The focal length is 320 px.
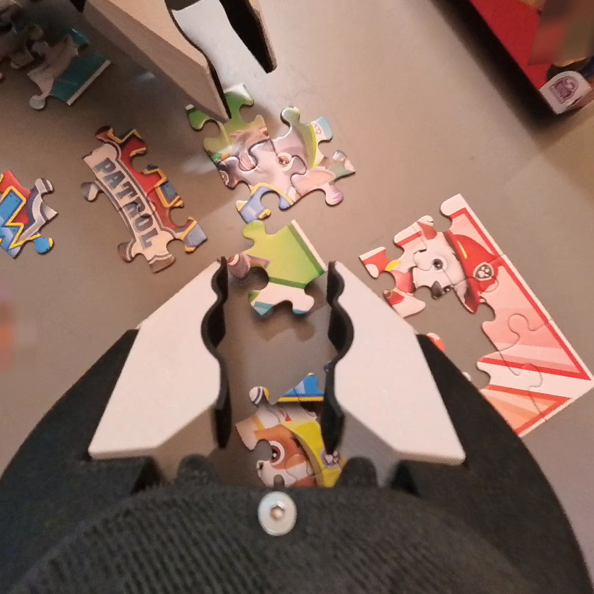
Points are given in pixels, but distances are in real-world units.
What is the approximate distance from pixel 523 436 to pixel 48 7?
35.3 centimetres

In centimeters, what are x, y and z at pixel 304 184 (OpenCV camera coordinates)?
(0.3, -6.1, 17.5)

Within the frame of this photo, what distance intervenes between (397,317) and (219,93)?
4.98 inches

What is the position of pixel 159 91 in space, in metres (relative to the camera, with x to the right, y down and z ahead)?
(-0.080, -0.117, 0.177)

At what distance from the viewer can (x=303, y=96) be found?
18.3cm

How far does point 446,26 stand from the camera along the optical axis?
0.20 m

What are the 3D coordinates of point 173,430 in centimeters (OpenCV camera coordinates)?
(-2.6, 2.7, 6.4)

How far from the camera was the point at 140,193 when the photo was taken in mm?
168

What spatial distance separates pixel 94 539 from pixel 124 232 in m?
0.15

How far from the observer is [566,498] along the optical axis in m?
0.16

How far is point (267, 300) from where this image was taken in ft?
0.50

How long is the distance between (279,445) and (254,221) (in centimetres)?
11.0

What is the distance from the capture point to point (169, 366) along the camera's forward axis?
7.9 cm

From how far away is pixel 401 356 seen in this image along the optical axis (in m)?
0.09

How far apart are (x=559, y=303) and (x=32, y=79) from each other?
314 mm

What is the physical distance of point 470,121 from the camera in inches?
7.39

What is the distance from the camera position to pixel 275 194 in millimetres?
175

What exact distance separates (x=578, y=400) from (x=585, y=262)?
0.07 meters
